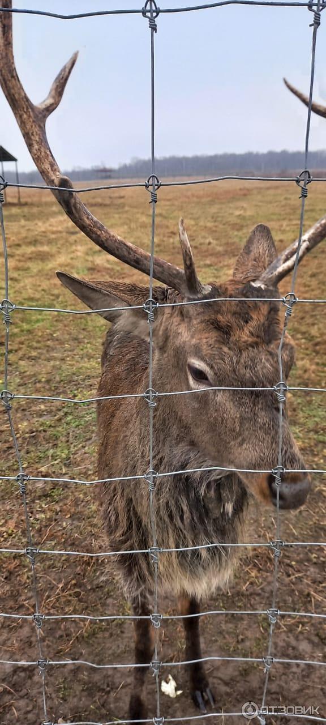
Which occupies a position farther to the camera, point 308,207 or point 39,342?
point 308,207

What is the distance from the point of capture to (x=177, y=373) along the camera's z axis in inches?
75.3

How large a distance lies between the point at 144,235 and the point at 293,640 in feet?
44.9

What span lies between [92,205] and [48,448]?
2131 cm

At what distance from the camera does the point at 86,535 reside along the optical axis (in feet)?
11.0

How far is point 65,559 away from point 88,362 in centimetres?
313

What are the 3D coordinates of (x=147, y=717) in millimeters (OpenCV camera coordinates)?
(-77, 1743, 2334)

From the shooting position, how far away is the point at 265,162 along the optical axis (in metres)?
10.5

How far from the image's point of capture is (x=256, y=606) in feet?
9.38

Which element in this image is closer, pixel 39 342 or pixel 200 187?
pixel 39 342

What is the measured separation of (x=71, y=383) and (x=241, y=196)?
25001 millimetres

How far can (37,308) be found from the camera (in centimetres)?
143

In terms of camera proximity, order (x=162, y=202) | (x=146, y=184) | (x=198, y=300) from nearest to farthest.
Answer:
(x=146, y=184) < (x=198, y=300) < (x=162, y=202)

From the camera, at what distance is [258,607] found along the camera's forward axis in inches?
112

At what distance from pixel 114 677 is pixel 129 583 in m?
0.60

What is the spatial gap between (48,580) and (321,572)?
1755mm

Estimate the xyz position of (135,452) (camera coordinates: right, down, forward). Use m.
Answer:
(-0.13, 0.41, 2.18)

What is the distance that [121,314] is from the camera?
201 cm

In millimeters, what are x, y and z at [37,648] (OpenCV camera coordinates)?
(-692, 1579, 2621)

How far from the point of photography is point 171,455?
1982 mm

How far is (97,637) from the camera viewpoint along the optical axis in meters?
2.68

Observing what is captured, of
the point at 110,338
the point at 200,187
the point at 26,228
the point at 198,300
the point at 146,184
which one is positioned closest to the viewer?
the point at 146,184

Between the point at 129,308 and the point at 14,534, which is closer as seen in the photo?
the point at 129,308
